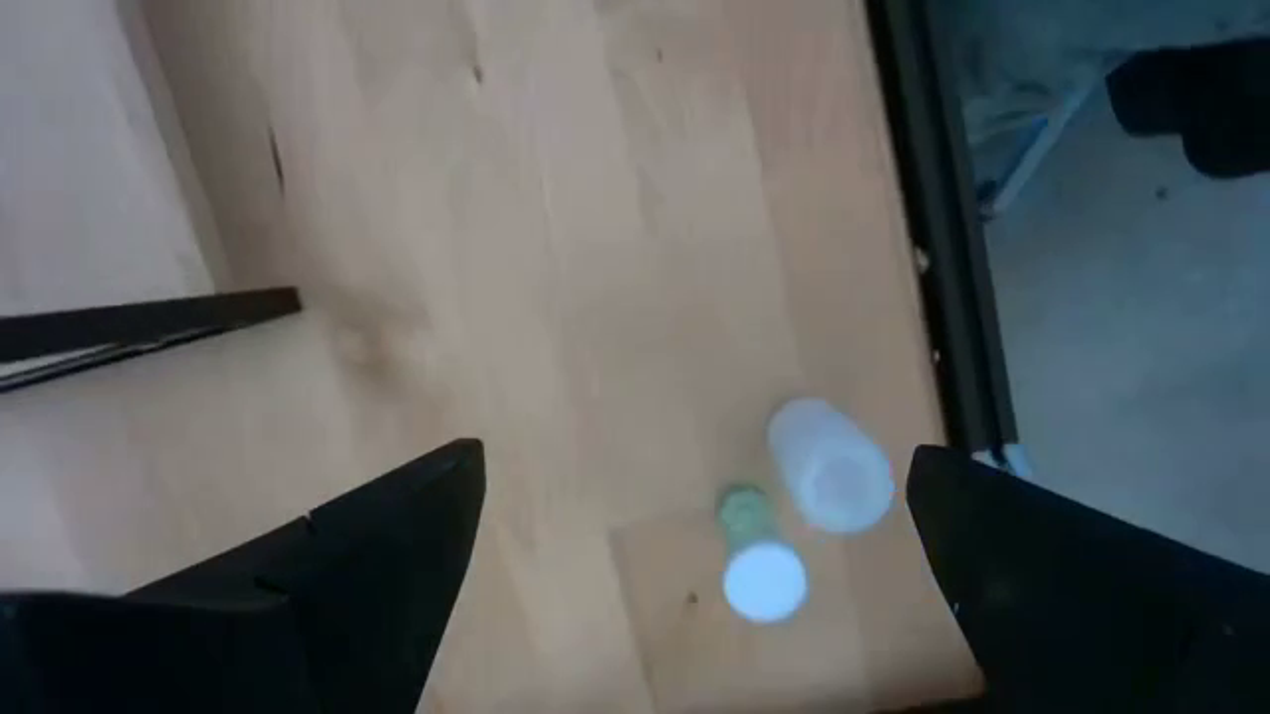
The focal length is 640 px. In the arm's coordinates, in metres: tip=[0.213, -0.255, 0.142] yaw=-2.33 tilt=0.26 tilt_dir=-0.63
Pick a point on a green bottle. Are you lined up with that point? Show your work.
Green bottle: pixel (761, 572)
Spot straight below the gripper: (680, 377)
Gap right in the image: about 0.025 m
Gap up in the image: about -0.056 m
Image right, in the arm's axes = (cos(yaw), sin(yaw)) = (cos(-2.33), sin(-2.33)) = (-0.688, -0.725)
Image up, in the arm's axes = (-sin(yaw), cos(yaw)) = (0.725, -0.688)
Move = gap right * image right + gap up * image up = 0.025 * (-0.688, -0.725) + (-0.056) * (0.725, -0.688) = (-0.058, 0.020) m
New position = tip + move = (0.213, -0.255) + (-0.058, 0.020) = (0.155, -0.235) m
Distance to move = sqrt((-0.058)^2 + 0.020^2) = 0.061 m
Lined up (within 0.02 m)? 0.061 >= 0.02, so no
